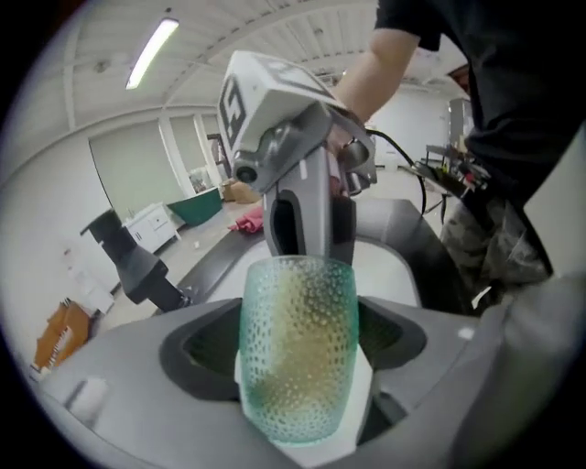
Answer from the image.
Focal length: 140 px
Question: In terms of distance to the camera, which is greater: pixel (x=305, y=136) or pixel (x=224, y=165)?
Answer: pixel (x=224, y=165)

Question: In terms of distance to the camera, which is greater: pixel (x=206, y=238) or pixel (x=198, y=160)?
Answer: pixel (x=198, y=160)

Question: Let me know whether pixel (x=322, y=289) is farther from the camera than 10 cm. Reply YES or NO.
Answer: NO

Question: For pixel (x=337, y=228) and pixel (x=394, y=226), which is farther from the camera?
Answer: pixel (x=394, y=226)

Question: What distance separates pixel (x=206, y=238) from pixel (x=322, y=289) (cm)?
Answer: 245.0 cm

